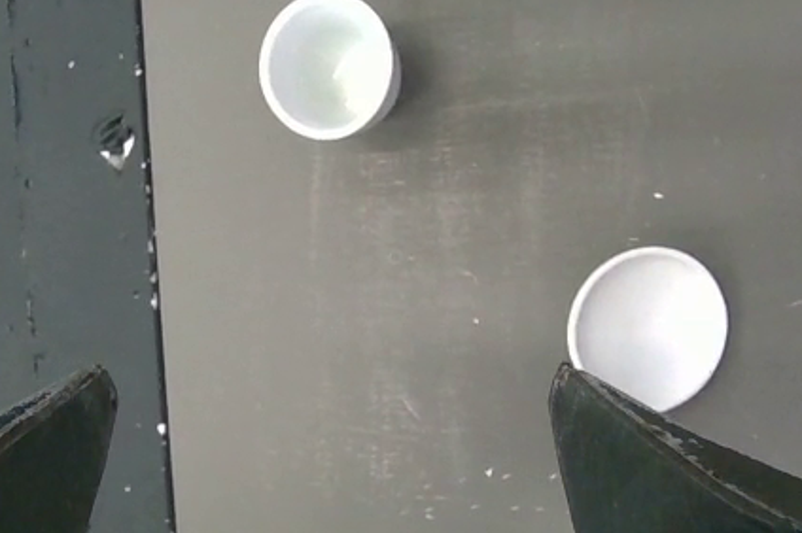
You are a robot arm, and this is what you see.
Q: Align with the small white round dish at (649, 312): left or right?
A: right
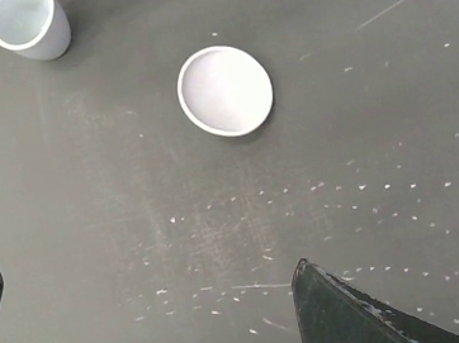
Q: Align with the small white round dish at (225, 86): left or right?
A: right
